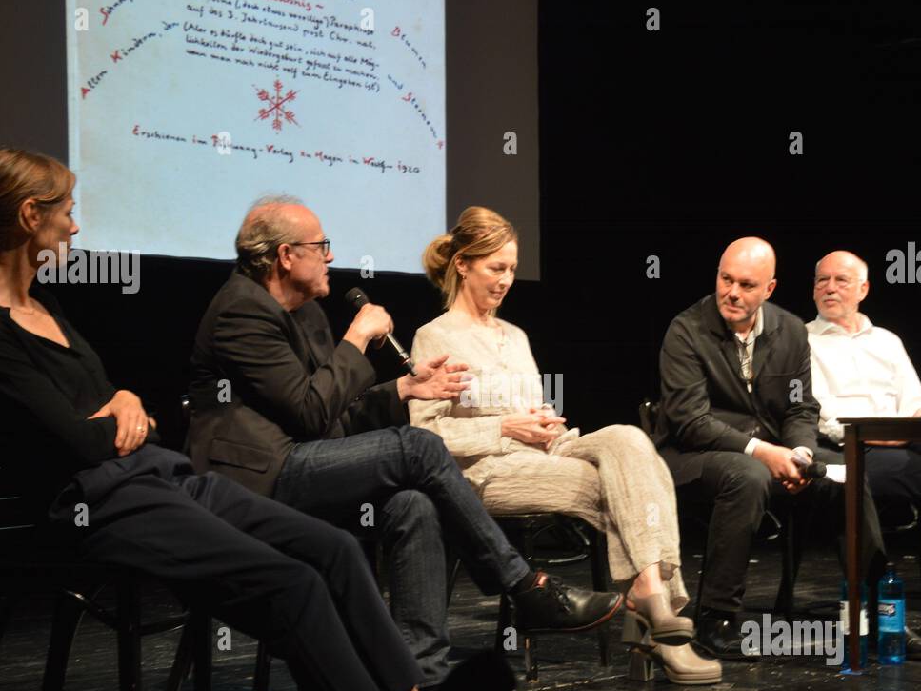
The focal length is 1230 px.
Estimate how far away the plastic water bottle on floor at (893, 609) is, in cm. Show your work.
Opposite edges: (891, 566), (890, 665)
Physical size ≈ 24.1 cm
Size in the image = sqrt((891 - 890)^2 + (665 - 566)^2) = 99 px
Distance = focal length * physical size / size in the image = 1230 * 24.1 / 99 = 299.4 cm
